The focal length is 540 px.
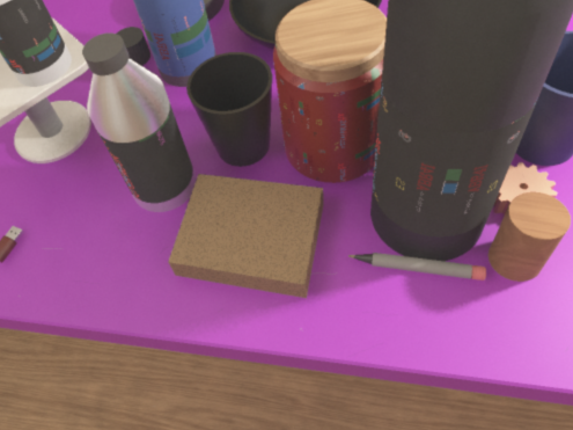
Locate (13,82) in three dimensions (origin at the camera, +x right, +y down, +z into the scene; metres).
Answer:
(-0.239, -0.115, 0.443)

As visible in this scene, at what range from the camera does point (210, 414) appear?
123.0 cm

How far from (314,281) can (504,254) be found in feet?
0.453

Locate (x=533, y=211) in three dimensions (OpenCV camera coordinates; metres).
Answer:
(0.163, -0.003, 0.386)

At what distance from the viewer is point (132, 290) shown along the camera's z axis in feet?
1.463

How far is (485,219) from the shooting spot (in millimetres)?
416

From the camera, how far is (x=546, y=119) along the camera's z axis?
431 mm

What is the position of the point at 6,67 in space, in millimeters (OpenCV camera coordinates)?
(-252, -132, 454)

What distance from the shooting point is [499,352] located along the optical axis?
0.403 metres

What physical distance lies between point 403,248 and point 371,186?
7.1cm

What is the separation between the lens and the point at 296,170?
19.62 inches

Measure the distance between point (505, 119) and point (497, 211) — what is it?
0.167m

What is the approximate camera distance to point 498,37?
0.833 ft

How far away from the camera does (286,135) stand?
1.519ft

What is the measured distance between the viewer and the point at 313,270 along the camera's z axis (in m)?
0.445

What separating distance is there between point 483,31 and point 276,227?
0.229 m
